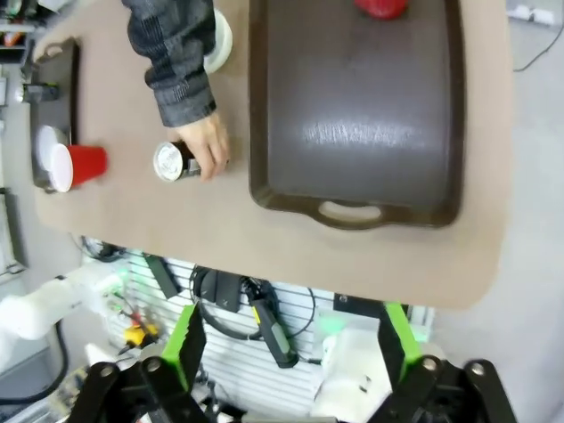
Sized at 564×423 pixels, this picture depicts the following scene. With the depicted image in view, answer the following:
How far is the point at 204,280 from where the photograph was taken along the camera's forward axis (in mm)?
750

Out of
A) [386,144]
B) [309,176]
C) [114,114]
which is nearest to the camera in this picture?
[386,144]

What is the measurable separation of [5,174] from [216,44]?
13.193ft

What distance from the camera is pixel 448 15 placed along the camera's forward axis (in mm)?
318

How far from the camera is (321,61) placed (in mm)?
400

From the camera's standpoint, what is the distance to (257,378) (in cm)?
77.7

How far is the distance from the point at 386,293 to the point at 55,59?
3.161 ft

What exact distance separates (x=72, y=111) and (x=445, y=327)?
5.233 ft

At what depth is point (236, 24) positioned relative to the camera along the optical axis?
1.446 ft

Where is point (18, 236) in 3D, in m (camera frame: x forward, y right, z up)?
(2.938, -3.155, -0.276)

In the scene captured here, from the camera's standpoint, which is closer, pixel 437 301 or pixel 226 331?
pixel 437 301

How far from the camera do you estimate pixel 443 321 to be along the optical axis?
1281 mm

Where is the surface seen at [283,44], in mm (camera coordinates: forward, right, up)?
(416, 2, 235)

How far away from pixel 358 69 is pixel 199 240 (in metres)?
0.383

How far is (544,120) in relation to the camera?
930 mm

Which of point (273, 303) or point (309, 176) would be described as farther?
point (273, 303)

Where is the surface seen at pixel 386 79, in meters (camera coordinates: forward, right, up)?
(0.373, 0.132, 0.168)

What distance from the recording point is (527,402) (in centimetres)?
115.0

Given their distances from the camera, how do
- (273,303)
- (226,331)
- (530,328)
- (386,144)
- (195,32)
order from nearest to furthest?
1. (195,32)
2. (386,144)
3. (273,303)
4. (226,331)
5. (530,328)

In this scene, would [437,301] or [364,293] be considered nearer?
[437,301]

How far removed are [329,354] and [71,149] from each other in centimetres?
65.3

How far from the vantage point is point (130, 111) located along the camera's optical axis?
1.862ft

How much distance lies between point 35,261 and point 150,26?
3.688m
